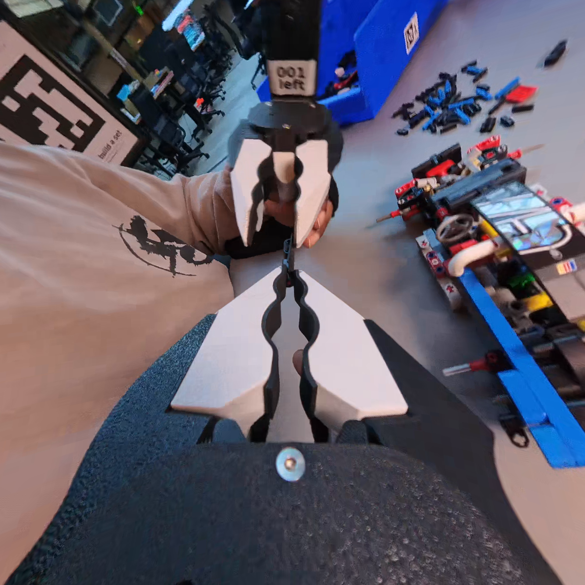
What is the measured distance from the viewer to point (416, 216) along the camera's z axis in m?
0.247

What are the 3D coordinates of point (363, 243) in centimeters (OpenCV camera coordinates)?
(7.8, -5.4, 27.0)

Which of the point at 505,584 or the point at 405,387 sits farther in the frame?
the point at 405,387

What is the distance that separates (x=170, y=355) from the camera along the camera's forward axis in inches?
3.10

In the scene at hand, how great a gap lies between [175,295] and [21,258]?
0.417 ft

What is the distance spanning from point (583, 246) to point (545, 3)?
15.42 inches

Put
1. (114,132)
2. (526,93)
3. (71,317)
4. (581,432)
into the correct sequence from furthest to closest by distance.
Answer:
1. (114,132)
2. (526,93)
3. (71,317)
4. (581,432)

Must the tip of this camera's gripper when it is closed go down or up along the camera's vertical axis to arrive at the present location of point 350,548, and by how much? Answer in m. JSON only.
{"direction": "down", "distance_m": 0.056}

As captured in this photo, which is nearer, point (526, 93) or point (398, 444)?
point (398, 444)

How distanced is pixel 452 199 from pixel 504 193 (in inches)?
1.03

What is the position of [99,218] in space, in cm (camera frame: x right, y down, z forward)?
(-22.6, -8.7, 28.8)

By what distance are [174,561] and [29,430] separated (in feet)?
0.705

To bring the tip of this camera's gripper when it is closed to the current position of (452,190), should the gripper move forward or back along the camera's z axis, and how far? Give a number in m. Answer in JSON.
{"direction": "forward", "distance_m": 0.025}

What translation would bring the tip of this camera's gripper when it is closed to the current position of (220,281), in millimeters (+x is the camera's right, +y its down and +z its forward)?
(-103, -1, 197)

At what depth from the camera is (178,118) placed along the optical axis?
4.145 meters

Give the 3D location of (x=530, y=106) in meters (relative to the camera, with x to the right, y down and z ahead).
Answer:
(0.219, -0.171, 0.226)

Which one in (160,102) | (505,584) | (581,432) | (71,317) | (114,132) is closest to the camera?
(505,584)

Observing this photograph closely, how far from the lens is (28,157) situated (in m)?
0.272

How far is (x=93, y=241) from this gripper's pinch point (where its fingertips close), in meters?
0.241

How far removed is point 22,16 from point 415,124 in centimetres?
667.5

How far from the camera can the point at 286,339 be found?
26.8 centimetres

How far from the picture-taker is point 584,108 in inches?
7.99

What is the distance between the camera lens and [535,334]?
4.71 inches

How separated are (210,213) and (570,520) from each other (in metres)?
0.444

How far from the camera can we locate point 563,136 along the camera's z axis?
20.2 centimetres

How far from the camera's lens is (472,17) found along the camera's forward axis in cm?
34.8

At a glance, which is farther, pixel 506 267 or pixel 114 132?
pixel 114 132
